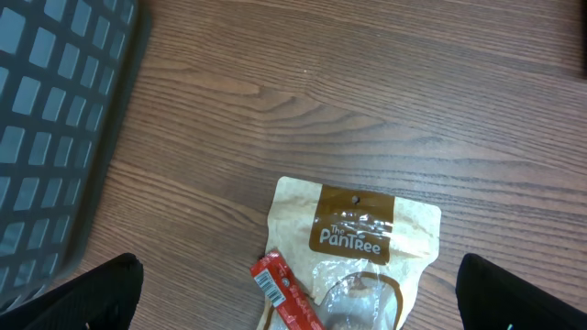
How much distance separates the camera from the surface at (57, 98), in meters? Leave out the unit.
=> 0.234
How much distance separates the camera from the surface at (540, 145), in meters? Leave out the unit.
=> 0.269
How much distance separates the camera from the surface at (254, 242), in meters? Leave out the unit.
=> 0.299
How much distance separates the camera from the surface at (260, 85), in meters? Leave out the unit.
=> 0.315
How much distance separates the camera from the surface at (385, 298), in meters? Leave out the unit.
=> 0.262
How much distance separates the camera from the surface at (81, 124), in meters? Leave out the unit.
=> 0.265
